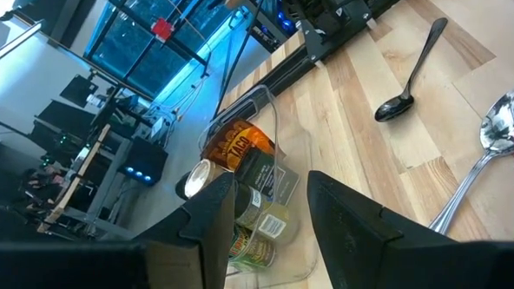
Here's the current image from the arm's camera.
Query: Up or down from the gripper's aim in the wrist cam: how far to the black spoon located at 412,72? Answer in mm.
Result: up by 10
Query: Which way to the black spoon located at 412,72 from the tool tip, left or right?
Result: right
Query: Is the gripper going to be short of the black spoon located at 412,72 even after moving 600 millimetres in the direction it points? Answer yes or no.
Result: no
